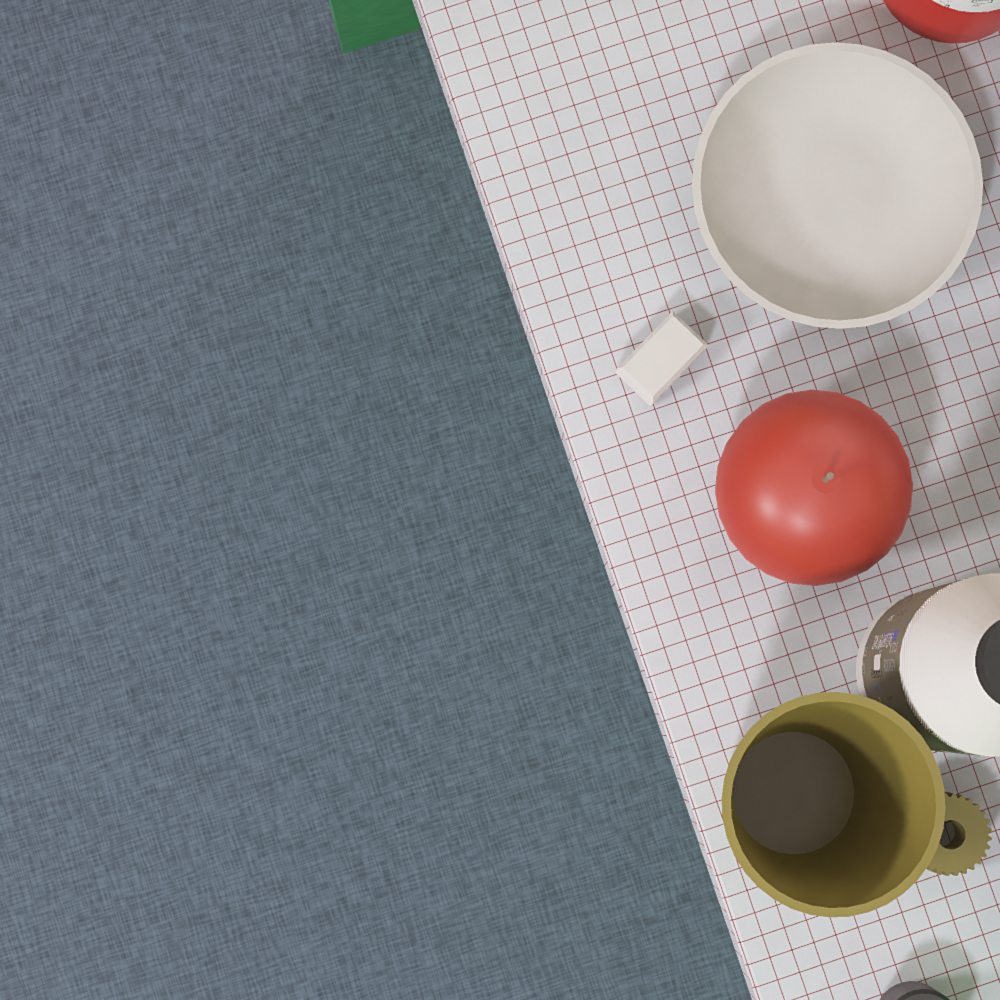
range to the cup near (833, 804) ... 33.3 inches.
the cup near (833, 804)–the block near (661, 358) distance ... 6.9 inches.
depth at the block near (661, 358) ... 33.4 inches.
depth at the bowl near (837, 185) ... 34.1 inches.
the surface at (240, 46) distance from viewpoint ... 69.7 inches.
